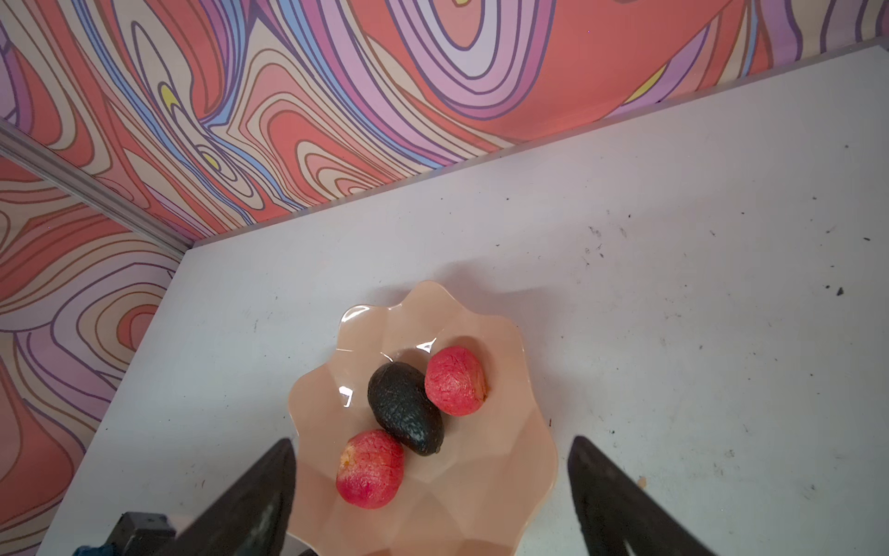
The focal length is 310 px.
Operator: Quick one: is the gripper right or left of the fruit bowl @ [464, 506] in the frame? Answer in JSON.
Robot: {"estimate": "left"}
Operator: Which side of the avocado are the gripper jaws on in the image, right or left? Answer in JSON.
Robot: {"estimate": "right"}
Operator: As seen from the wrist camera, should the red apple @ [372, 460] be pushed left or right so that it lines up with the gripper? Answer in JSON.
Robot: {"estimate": "right"}
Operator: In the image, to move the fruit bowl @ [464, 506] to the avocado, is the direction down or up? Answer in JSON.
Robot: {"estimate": "up"}
